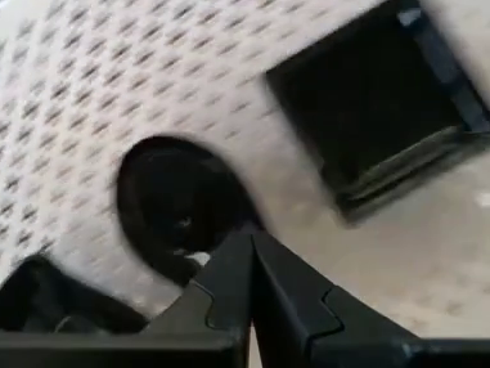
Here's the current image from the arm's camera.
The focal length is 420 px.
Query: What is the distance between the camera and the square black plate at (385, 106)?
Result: 15.0 centimeters
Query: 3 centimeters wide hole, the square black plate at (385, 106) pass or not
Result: No
